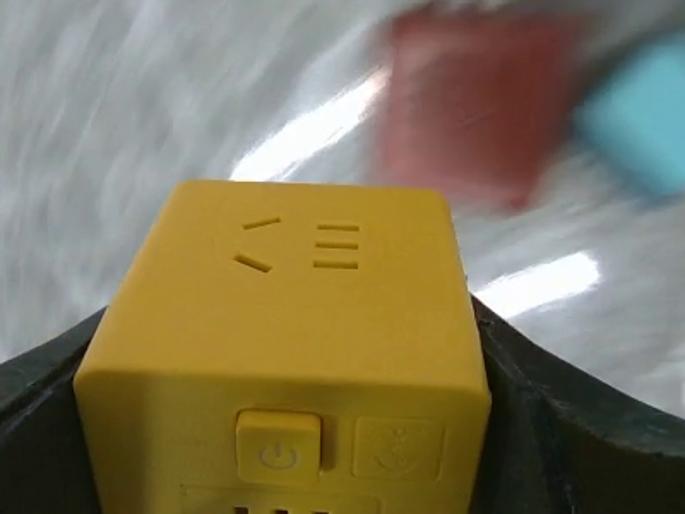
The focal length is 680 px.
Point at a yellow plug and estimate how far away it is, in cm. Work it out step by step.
Position in the image: (281, 389)
Endpoints: (75, 391), (488, 412)
Size in pixels = √((488 - 75)² + (412 - 391)²) = 414 px
Real size ≈ 5.7 cm
Distance from the camera = focal length · real size / size in pixels = 680 · 5.7 / 414 = 9.4 cm
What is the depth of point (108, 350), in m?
0.095
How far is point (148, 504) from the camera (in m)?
0.100
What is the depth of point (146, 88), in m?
0.323
